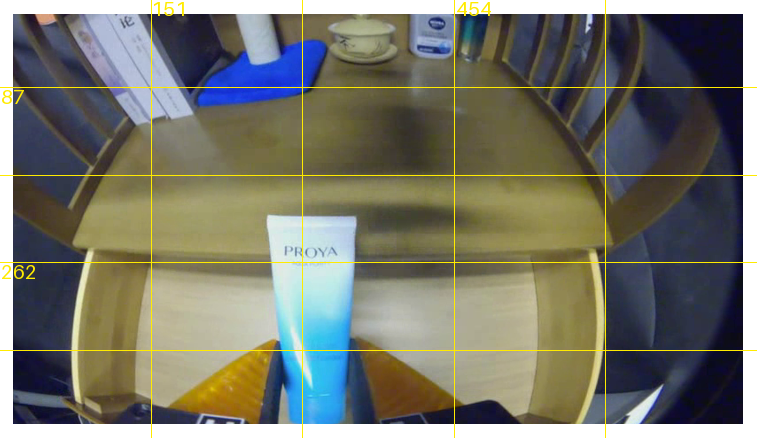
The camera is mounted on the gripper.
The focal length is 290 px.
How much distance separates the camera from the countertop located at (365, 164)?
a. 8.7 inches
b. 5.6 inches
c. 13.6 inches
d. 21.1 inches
a. 8.7 inches

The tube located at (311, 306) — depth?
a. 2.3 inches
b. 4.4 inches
b. 4.4 inches

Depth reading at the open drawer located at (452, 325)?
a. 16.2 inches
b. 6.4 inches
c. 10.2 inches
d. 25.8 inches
c. 10.2 inches

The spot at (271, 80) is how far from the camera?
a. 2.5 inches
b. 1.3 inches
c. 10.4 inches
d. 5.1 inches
c. 10.4 inches

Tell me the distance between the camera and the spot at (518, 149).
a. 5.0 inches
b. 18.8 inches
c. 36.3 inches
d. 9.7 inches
d. 9.7 inches

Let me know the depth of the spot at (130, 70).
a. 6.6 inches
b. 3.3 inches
a. 6.6 inches

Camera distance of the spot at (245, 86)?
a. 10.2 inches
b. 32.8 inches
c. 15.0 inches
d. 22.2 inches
a. 10.2 inches

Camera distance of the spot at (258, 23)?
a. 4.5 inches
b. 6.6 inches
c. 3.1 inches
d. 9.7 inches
d. 9.7 inches

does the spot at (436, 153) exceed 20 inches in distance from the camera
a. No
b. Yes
a. No

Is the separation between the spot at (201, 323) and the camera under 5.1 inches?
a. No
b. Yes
a. No

